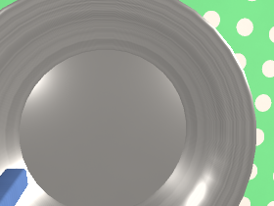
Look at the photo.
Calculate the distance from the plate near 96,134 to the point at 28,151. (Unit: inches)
I'd say 1.7 in.
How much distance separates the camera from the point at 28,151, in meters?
The depth is 0.193 m.
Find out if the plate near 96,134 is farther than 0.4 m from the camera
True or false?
false
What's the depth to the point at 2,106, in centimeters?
Estimated at 18.1 cm.
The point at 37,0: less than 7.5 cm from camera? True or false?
false
